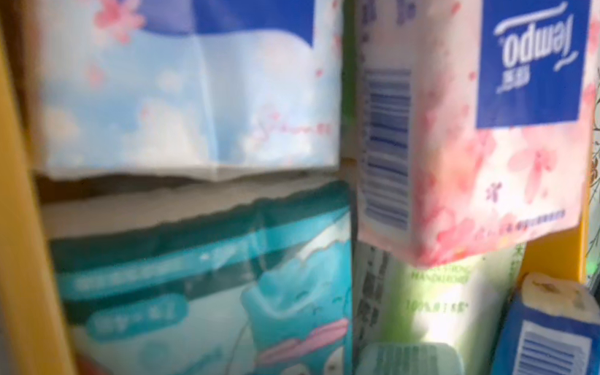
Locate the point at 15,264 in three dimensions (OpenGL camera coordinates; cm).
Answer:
(-3.3, -0.9, -6.5)

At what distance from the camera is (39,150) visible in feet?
0.243

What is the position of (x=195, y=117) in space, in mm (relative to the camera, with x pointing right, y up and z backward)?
(-15, 10, -82)

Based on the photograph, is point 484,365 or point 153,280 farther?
point 484,365

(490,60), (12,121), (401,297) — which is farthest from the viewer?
(401,297)

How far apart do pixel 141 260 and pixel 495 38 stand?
6.9cm

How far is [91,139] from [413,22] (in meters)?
0.054

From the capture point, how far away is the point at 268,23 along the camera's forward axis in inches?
3.34

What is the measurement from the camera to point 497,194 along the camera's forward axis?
0.302 ft

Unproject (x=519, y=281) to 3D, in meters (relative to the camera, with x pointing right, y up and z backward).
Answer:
(0.066, -0.027, -0.136)

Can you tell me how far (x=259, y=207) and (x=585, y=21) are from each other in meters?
0.075

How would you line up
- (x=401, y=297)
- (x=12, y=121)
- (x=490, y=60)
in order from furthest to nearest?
(x=401, y=297) → (x=490, y=60) → (x=12, y=121)

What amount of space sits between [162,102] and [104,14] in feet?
0.042

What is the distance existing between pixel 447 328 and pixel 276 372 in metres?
0.046

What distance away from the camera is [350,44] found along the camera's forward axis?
10.3 centimetres

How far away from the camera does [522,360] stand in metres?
0.119

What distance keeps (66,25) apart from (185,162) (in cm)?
2.3

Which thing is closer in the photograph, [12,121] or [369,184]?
[12,121]

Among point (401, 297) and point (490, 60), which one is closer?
point (490, 60)

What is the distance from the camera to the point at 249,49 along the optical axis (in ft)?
0.274

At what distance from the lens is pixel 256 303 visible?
0.091 m

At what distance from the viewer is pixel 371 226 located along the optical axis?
105 mm

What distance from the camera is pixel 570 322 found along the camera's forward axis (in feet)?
0.379
